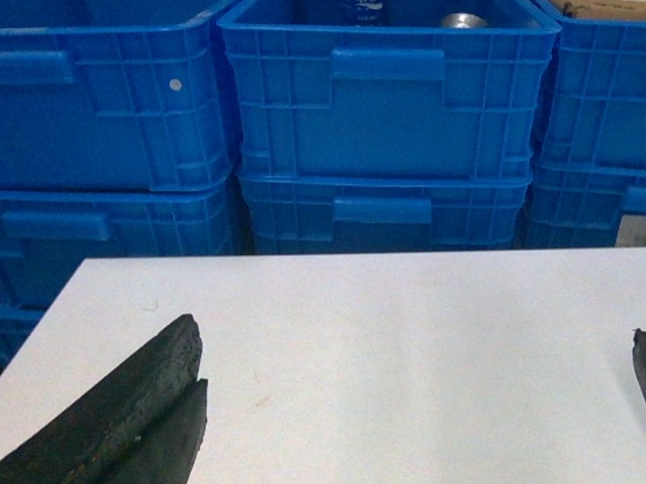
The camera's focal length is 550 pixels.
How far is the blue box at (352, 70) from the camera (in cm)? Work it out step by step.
Physical size ≈ 28.8 cm
Opposite edges: (234, 70), (543, 70)
Size in pixels = 543 − 234 = 309 px
Distance = focal length × physical size ÷ size in pixels = 550 × 28.8 ÷ 309 = 51.3 cm
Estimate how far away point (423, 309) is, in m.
0.472
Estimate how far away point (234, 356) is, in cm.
42.5
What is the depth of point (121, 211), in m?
0.533
